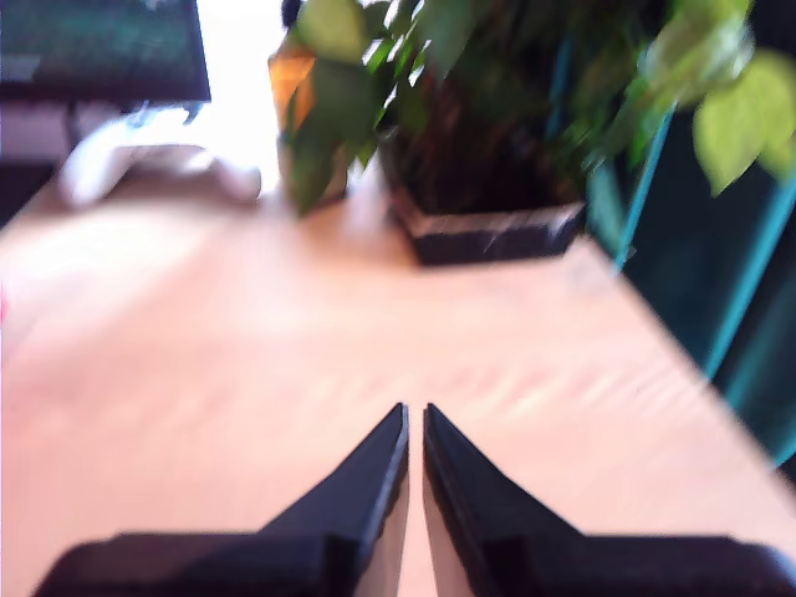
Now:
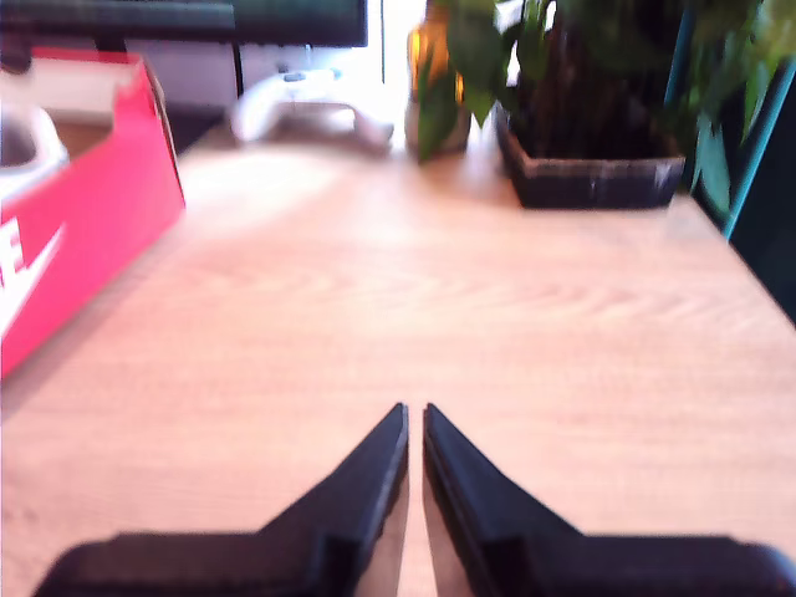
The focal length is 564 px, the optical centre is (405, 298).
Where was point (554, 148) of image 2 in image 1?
[444, 197]
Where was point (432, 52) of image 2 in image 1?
[298, 90]
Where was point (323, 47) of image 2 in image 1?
[163, 101]
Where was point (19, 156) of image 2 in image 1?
out of view
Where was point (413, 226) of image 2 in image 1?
[299, 304]
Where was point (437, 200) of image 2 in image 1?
[323, 264]
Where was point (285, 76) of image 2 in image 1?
[127, 119]
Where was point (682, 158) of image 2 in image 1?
[580, 204]
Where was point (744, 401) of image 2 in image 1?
[678, 499]
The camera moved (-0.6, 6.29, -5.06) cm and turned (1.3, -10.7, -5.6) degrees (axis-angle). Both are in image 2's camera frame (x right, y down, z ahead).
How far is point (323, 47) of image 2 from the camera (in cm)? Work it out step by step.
Same point in image 1: (163, 101)
Lens distortion: small
Without the rotation = (163, 101) rotated by (-1.3, 10.7, 5.6) degrees = (299, 109)
Parallax in y = 109 - 47 = 62 px
Pixels from centre = 109 - 298 = -189 px
Depth = (focal length × move down - pixels from centre × move ahead) / parallax = (564 × 6.29 - (-189) × (-5.06)) / 62 = (3547.56 - 956.34) / 62 = 2591.22 / 62 = 41.8 cm
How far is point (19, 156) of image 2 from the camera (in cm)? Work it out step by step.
Same point in image 1: out of view, so can't triangulate
Depth by eye ≈ 34.7 cm
